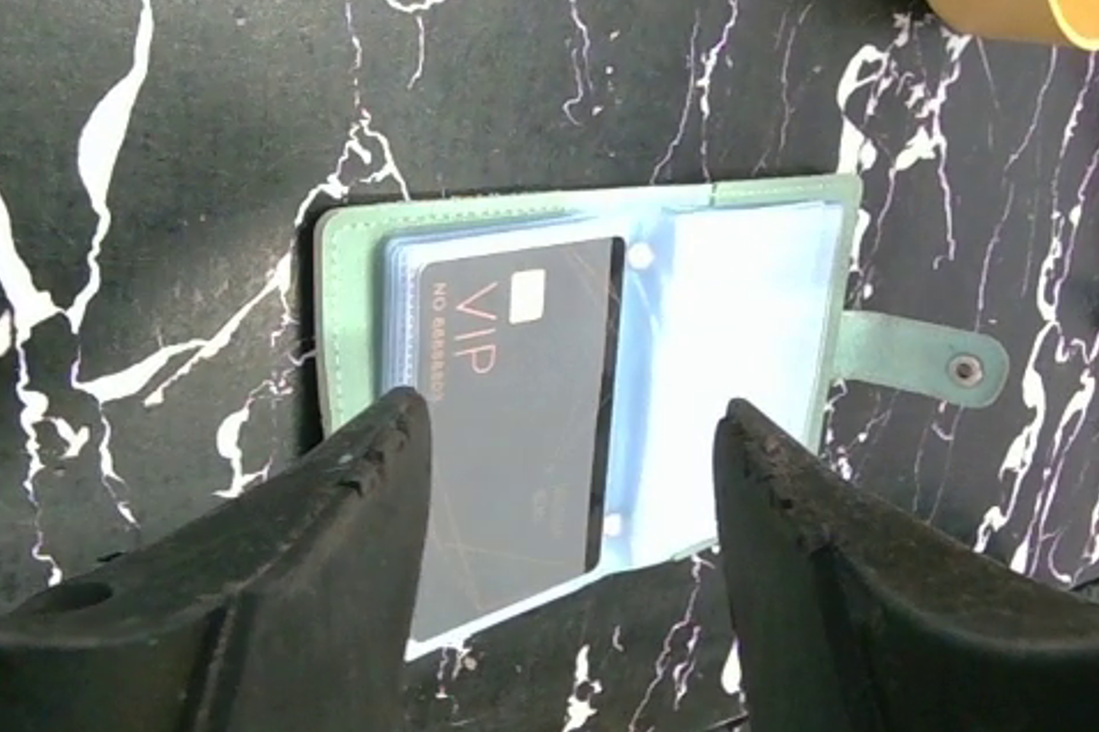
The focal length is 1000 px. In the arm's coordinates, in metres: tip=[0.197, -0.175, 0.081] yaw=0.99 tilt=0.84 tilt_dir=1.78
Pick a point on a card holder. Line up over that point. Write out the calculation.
Card holder: at (708, 302)
Where the gripper would land: (380, 305)
Gap right in the image ≈ 0.088 m
Gap up in the image ≈ -0.018 m
Image right, in the arm's axes = (cos(yaw), sin(yaw)) = (cos(0.99), sin(0.99)) = (0.549, 0.836)
Image up, in the arm's axes = (-sin(yaw), cos(yaw)) = (-0.836, 0.549)
Move = gap right * image right + gap up * image up = 0.088 * (0.549, 0.836) + (-0.018) * (-0.836, 0.549) = (0.063, 0.064) m
Goal = tip + move = (0.197, -0.175) + (0.063, 0.064) = (0.260, -0.111) m
Length of the move = sqrt(0.063^2 + 0.064^2) = 0.090 m
Lined up before moving (within 0.02 m)? 0.090 >= 0.02, so no
